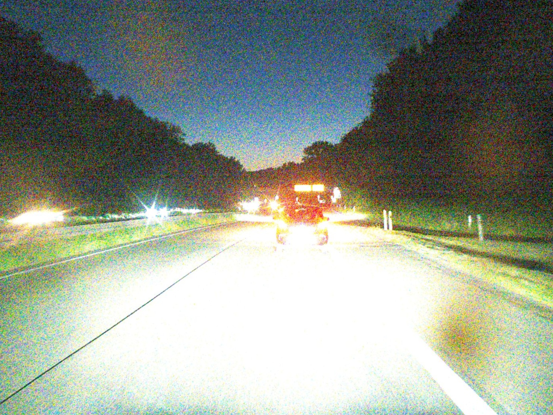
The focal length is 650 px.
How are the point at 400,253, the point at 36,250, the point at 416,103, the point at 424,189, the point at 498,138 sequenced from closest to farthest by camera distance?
the point at 36,250
the point at 400,253
the point at 498,138
the point at 416,103
the point at 424,189

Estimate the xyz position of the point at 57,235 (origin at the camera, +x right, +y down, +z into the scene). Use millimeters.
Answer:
(-6370, 787, 18985)

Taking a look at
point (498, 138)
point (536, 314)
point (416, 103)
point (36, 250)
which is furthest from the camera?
point (416, 103)

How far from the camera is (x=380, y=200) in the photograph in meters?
75.5

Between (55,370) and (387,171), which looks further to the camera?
(387,171)

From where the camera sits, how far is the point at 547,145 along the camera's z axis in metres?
37.4

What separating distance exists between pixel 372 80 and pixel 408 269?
62576mm

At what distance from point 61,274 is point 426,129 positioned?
132ft

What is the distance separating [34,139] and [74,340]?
2275 inches

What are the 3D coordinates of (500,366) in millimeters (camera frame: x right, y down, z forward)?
(2171, 1469, 6213)

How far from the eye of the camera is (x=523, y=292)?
1172cm

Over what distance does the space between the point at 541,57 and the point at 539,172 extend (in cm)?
674

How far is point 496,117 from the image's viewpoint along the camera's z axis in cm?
4010

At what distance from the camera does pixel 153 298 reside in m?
10.4

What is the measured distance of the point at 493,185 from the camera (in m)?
43.0

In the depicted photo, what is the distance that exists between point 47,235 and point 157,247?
18.1 feet

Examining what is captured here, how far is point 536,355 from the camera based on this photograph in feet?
22.0

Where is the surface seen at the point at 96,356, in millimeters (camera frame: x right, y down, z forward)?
(-1796, 1413, 6487)

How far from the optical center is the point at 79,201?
254 ft

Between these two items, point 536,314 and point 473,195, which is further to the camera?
point 473,195

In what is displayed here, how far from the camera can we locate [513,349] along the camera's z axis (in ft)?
22.8

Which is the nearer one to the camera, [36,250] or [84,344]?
[84,344]

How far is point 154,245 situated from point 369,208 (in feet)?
179
